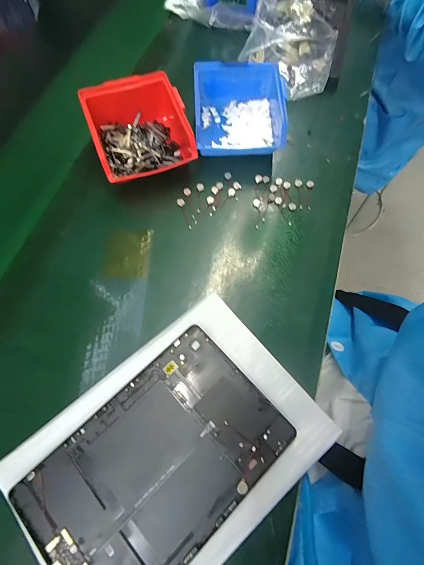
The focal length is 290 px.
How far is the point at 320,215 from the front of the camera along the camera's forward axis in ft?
1.32

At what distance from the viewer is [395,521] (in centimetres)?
19.0

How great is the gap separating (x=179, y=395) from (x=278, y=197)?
28.7 centimetres

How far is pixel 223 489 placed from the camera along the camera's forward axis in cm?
28.1

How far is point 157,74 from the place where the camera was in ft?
1.30

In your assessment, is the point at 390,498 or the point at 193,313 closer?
the point at 390,498

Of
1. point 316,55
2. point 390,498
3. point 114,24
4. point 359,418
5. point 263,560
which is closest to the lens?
point 390,498

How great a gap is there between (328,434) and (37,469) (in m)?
0.29

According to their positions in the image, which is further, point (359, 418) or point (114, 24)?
point (114, 24)

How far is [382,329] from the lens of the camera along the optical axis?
1.339 ft

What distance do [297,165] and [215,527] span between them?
44.8 cm

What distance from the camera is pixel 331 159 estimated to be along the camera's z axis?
0.44 metres

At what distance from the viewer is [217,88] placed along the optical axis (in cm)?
44.3

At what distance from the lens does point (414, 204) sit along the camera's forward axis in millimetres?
1189

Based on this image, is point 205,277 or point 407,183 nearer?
point 205,277

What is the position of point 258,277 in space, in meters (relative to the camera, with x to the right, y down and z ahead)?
(0.059, -0.006, 0.367)

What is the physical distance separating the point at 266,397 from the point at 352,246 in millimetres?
1129

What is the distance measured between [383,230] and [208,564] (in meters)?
1.31

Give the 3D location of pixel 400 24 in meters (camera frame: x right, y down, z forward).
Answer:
(0.341, -0.466, 0.530)

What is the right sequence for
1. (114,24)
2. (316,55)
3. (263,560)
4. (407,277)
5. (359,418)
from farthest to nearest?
(407,277)
(114,24)
(316,55)
(359,418)
(263,560)

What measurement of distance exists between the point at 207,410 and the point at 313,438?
0.11 meters

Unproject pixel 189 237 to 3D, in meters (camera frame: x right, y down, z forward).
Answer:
(-0.030, -0.060, 0.388)

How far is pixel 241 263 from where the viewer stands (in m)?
0.37
